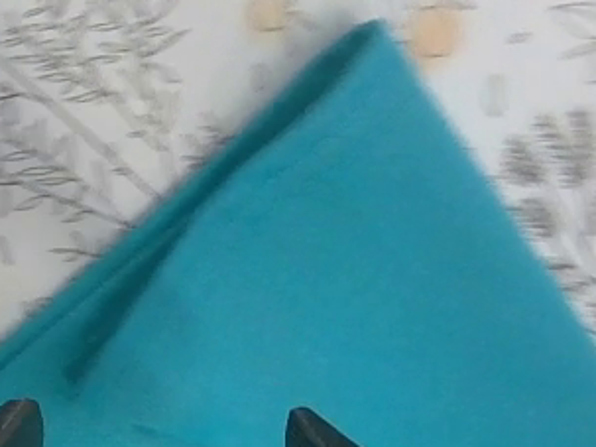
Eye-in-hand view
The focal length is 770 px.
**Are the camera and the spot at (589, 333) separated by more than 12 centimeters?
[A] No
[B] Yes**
B

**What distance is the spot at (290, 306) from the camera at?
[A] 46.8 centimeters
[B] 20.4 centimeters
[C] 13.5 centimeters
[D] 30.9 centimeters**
B

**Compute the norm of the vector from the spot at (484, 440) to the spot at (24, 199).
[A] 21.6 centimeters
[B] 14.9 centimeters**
B

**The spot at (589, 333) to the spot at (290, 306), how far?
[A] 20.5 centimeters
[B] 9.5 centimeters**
B

